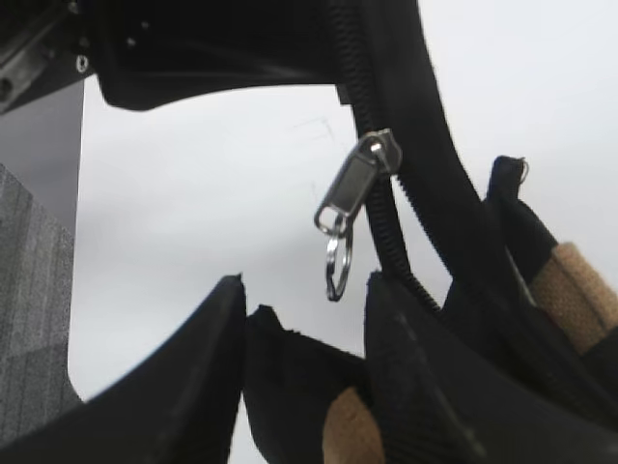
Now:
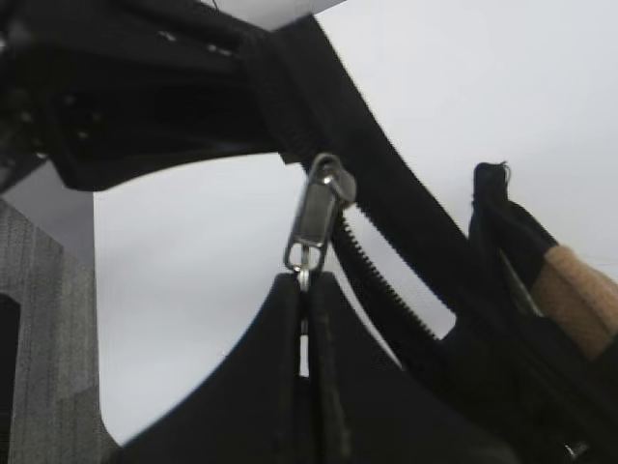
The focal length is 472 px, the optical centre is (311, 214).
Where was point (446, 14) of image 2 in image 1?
[457, 19]
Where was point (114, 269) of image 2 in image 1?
[94, 226]
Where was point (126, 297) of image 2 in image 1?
[104, 255]
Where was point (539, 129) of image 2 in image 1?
[533, 142]
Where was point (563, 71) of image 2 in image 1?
[563, 90]
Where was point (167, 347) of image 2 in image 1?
[142, 310]
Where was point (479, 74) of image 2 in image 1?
[482, 82]
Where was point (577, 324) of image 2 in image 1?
[574, 318]
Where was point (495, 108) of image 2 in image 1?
[494, 117]
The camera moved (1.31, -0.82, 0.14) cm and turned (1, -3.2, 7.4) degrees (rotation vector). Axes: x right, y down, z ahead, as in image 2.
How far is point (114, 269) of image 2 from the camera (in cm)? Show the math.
In image 1: (94, 226)
Lens distortion: small
Without the rotation = (94, 226) rotated by (-1, 3.2, -7.4) degrees = (129, 259)
Parallax in x = 129 − 114 = 15 px
Pixels from centre = 129 − 311 = -182 px
Depth = (focal length × move right − pixels from centre × move ahead) / parallax = (472 × 1.31 − (-182) × 0.14) / 15 = (618.32 − (-25.48)) / 15 = 643.8 / 15 = 42.9 cm
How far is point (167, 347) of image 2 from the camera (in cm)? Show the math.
In image 1: (142, 310)
Lens distortion: small
Without the rotation = (142, 310) rotated by (-1, 3.2, -7.4) degrees = (184, 336)
Parallax in x = 184 − 167 = 17 px
Pixels from centre = 184 − 311 = -127 px
Depth = (focal length × move right − pixels from centre × move ahead) / parallax = (472 × 1.31 − (-127) × 0.14) / 17 = (618.32 − (-17.78)) / 17 = 636.1 / 17 = 37.4 cm
